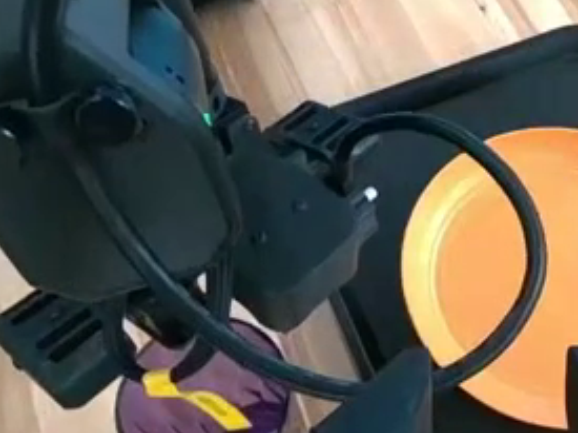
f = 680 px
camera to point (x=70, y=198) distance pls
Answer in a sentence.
That's 18.7 cm.

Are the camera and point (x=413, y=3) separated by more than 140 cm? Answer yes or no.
No.

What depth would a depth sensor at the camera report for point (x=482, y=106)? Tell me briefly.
Close to 60.9 cm.

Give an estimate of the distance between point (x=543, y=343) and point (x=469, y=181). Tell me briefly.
Estimated: 14.7 cm.

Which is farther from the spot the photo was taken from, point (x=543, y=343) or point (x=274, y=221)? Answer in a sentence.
Point (x=543, y=343), it's more distant.

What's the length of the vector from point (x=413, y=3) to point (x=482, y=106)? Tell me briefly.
About 14.2 cm, straight-line.

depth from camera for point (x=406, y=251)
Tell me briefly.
51.9 cm, roughly.

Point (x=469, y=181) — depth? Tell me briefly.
55.2 cm from the camera.

